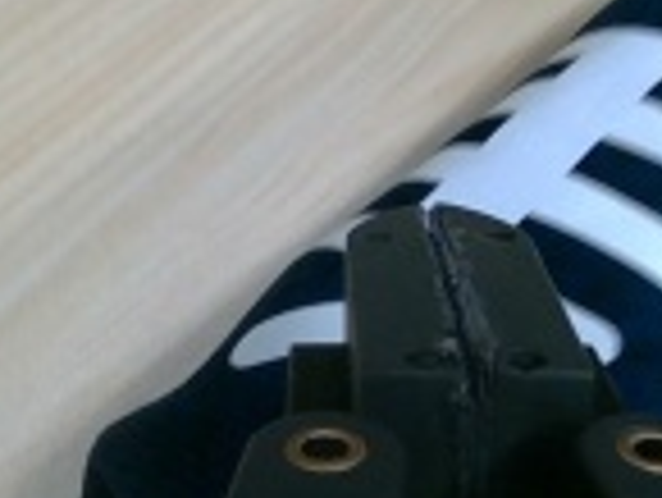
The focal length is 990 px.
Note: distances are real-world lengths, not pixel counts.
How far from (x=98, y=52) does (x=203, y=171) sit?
40 mm

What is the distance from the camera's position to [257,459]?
0.071 meters

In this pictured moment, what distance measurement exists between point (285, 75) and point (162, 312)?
66 millimetres

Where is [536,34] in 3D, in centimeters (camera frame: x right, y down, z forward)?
(5.1, -5.3, 24.4)

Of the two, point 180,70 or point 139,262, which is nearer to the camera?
point 139,262

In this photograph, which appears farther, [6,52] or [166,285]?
[6,52]

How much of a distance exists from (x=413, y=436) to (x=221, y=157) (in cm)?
13.9

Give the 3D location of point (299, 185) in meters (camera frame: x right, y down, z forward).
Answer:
(-0.007, -0.014, 0.212)

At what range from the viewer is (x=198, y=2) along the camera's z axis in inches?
9.27

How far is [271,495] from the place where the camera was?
0.068 m

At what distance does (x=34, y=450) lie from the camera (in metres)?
0.177

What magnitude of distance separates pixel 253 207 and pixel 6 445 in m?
0.068

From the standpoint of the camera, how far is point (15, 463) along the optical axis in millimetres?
176

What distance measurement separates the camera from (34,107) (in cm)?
21.5

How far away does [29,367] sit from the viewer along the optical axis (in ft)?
0.606

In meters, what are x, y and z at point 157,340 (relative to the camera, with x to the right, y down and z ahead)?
(-0.033, 0.017, 0.191)

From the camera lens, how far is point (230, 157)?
0.701 feet

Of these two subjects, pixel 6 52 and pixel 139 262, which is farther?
pixel 6 52

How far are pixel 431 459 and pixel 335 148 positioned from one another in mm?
142

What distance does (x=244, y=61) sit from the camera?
0.228 metres

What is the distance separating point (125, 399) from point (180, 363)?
0.012m
